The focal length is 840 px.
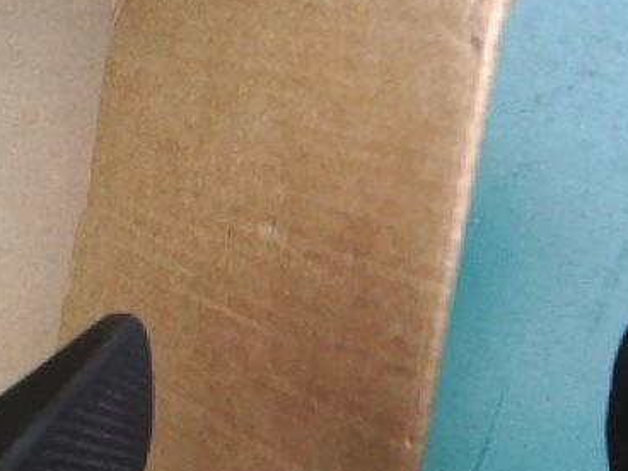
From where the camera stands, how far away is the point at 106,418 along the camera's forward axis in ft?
0.353

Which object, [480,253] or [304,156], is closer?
[304,156]

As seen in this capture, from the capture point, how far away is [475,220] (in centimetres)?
23.5

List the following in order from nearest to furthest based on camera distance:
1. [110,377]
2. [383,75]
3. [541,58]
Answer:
[110,377] < [383,75] < [541,58]

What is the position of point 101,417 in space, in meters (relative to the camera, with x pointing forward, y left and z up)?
(0.106, 0.025, -0.022)

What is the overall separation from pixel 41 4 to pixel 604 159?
0.162 metres

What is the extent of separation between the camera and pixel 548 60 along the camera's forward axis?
8.93 inches

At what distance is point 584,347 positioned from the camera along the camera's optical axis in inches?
9.35

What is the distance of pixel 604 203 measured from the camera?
9.11 inches

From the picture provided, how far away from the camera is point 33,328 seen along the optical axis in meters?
0.248

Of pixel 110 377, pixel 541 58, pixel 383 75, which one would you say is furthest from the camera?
pixel 541 58

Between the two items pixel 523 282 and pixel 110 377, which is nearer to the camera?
pixel 110 377

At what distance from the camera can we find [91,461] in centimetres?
10.4

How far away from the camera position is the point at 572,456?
0.795 ft

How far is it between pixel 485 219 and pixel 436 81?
116mm

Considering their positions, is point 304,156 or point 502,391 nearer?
point 304,156

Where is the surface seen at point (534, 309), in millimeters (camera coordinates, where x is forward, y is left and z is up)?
(237, -62, -21)

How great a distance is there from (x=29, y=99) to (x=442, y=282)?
15.7 centimetres

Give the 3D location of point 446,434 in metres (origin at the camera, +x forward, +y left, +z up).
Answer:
(0.244, -0.038, -0.056)

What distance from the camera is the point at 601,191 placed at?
231 millimetres

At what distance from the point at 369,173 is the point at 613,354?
0.444 ft

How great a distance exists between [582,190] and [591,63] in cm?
3.5

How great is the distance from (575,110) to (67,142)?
0.142m
